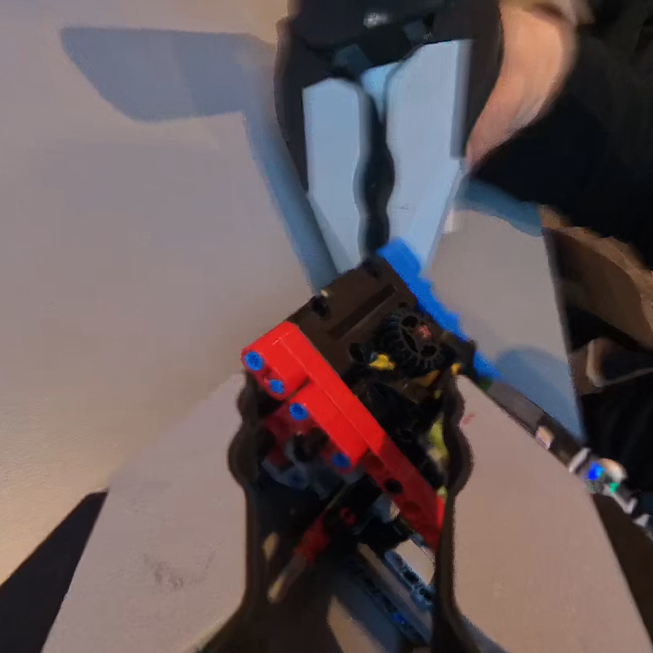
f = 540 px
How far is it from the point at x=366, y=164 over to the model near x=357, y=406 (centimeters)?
12.1
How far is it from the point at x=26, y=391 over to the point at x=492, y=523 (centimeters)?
12.1
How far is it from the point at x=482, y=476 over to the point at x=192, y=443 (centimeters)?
5.5
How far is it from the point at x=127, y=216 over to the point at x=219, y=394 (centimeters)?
9.8
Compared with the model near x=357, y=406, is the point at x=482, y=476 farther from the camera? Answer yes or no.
No
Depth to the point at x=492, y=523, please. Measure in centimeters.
8.0
